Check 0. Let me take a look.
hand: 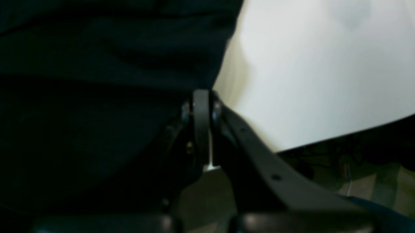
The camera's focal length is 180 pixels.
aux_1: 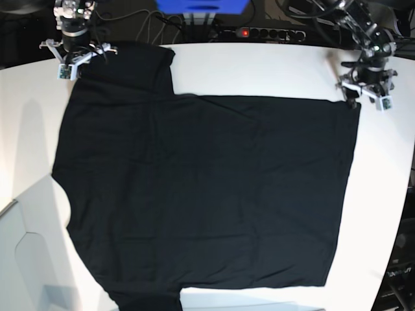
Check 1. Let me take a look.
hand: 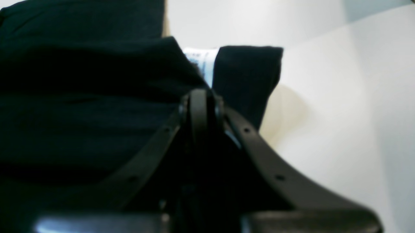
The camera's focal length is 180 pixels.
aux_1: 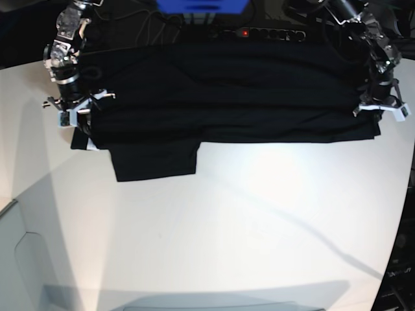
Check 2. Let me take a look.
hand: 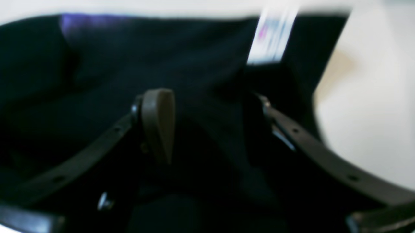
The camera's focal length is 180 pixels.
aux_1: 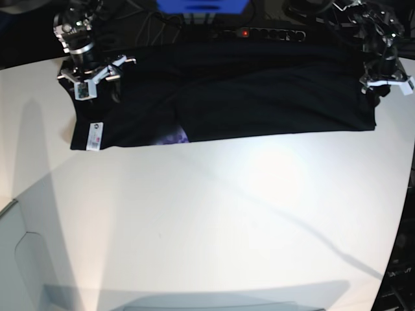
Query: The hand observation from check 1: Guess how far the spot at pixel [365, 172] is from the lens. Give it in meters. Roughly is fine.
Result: 0.13 m
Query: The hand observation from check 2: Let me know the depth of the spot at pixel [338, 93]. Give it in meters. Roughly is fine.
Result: 0.17 m
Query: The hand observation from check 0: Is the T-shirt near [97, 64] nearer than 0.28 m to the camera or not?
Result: Yes
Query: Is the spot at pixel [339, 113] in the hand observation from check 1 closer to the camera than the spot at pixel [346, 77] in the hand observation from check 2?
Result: Yes
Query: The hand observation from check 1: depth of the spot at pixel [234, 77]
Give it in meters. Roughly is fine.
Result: 0.12 m
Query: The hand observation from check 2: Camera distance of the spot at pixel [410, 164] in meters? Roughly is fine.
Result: 0.15 m
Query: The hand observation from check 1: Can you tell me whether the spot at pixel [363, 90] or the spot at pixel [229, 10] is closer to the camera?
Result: The spot at pixel [363, 90]
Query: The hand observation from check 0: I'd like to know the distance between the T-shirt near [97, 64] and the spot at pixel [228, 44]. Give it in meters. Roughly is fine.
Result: 0.10 m
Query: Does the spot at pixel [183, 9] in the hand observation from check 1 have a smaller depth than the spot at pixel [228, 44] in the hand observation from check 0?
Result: No
